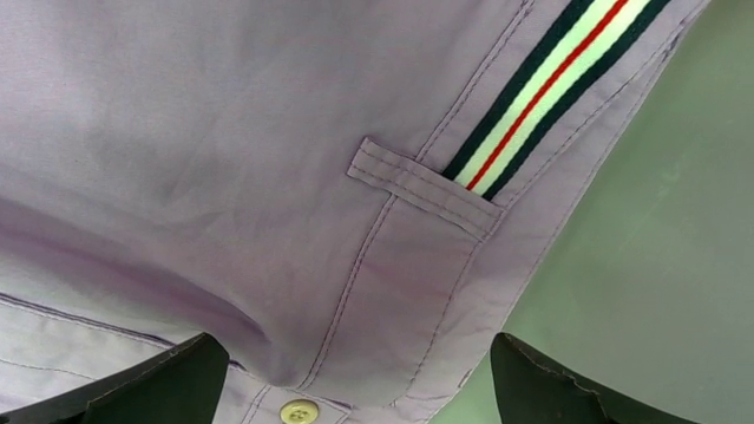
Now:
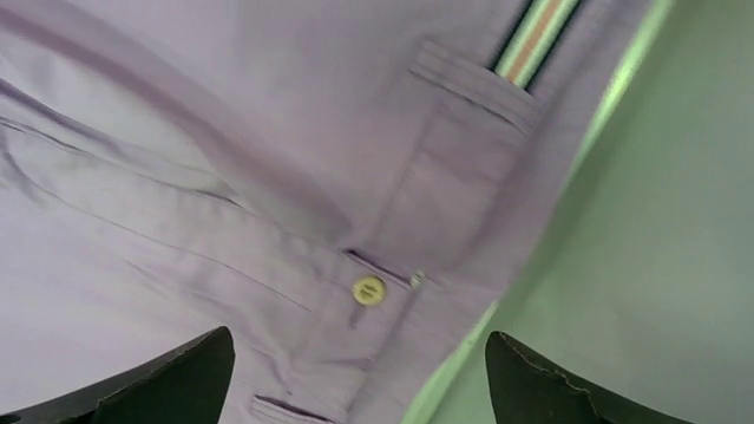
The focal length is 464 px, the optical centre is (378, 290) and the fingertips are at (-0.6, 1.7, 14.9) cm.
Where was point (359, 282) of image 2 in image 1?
[288, 406]
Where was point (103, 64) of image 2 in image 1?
out of view
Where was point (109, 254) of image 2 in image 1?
out of view
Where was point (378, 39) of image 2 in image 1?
[301, 137]
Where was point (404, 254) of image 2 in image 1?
[342, 385]
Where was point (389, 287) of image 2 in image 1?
[324, 410]
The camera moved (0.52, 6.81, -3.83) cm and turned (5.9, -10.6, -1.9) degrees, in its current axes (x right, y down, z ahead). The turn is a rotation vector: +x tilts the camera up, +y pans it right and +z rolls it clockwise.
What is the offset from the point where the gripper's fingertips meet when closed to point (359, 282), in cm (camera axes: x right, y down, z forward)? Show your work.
Match in image 1: (288, 406)
Lens distortion: small
Corrected for the turn = (288, 406) rotated by (-5.9, 10.6, 1.9) degrees = (369, 454)
Disparity in y = 454 - 282 = 172 px
Pixels from centre = 454 - 290 = 164 px
Depth = (focal length × move down - pixels from centre × move ahead) / disparity = (464 × 6.81 - 164 × (-3.83)) / 172 = (3159.84 - (-628.12)) / 172 = 3787.96 / 172 = 22.0 cm
Right of the camera = (x - centre x) × depth / focal length = (359 - 378) × 22.0 / 464 = -0.9 cm
Down from the camera = (y - centre y) × depth / focal length = (282 - 290) × 22.0 / 464 = -0.4 cm
From the fingertips = (right, down, depth) - fingertips = (-0.9, -0.4, 22.0) - (-0.6, 1.7, 14.9) = (-0.3, -2.1, 7.1) cm
Between the fingers? no
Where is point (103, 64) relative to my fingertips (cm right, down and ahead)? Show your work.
Match in image 1: out of view, so can't triangulate
Depth ≈ 18.2 cm
Right of the camera ≈ -11.0 cm
Down from the camera ≈ -9.0 cm
From the fingertips = (right, down, depth) - fingertips = (-11.0, -9.0, 18.2) - (-0.6, 1.7, 14.9) = (-10.4, -10.7, 3.3) cm
Between the fingers? no
